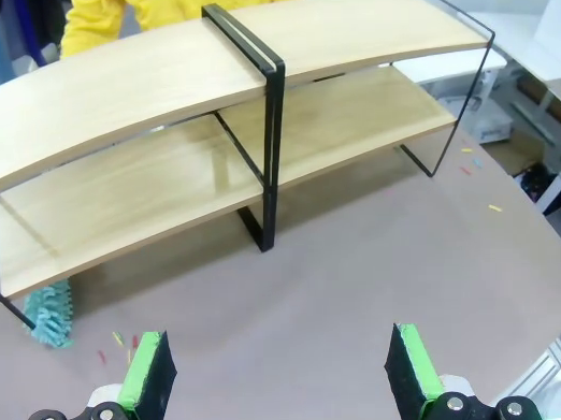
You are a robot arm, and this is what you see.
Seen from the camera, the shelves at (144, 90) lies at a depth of 388 millimeters.
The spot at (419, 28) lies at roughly 528 millimeters from the camera.
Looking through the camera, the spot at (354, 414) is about 517 millimeters away.
